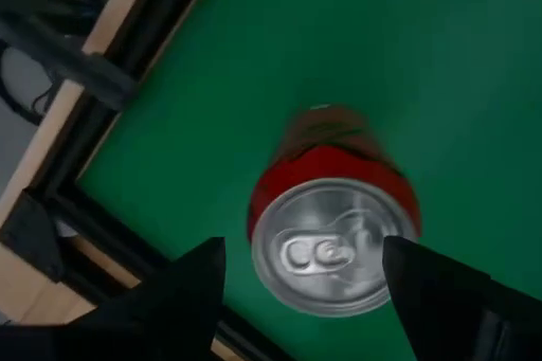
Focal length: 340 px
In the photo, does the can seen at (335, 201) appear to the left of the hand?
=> no
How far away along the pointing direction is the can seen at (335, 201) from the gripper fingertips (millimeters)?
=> 12
